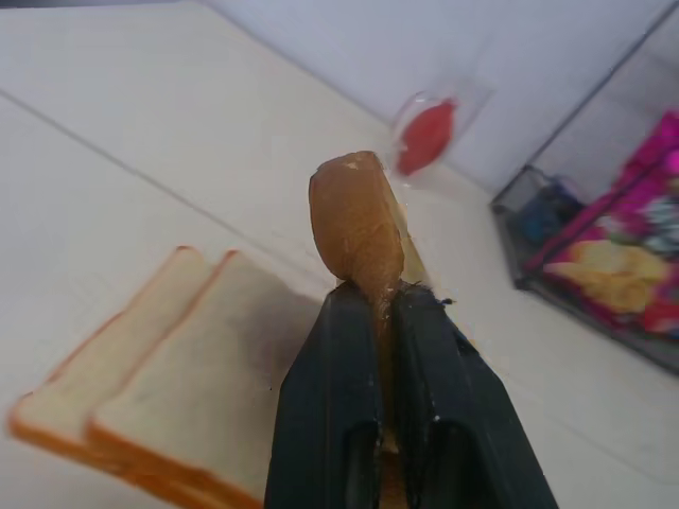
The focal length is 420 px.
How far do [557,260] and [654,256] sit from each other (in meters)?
0.08

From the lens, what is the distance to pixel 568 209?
443 millimetres

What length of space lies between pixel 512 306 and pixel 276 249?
0.763ft

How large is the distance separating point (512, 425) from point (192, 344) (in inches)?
5.00

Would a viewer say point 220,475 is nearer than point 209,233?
Yes

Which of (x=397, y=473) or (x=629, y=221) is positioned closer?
(x=397, y=473)

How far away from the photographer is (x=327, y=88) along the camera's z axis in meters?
0.57

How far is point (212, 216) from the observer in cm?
26.2

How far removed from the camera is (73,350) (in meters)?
0.16

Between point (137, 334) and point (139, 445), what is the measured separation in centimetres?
5.7

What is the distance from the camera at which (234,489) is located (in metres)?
0.13

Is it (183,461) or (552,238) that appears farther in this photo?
(552,238)

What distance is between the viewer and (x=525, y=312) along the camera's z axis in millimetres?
384

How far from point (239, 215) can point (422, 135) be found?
244 mm

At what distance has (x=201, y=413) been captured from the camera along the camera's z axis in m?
0.14

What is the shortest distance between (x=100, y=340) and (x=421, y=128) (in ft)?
1.20

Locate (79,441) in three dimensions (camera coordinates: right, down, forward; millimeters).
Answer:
(-82, 58, 132)

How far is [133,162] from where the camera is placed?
0.26 metres

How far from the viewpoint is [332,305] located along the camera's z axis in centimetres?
7.7

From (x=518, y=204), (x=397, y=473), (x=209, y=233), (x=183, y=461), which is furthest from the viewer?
(x=518, y=204)

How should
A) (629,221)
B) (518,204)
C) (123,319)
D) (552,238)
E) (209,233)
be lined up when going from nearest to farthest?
1. (123,319)
2. (209,233)
3. (629,221)
4. (552,238)
5. (518,204)

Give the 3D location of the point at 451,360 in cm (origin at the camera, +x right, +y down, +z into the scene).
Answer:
(1.8, 1.6, 6.7)

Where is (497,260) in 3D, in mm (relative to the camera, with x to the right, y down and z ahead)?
(166, 2, 440)
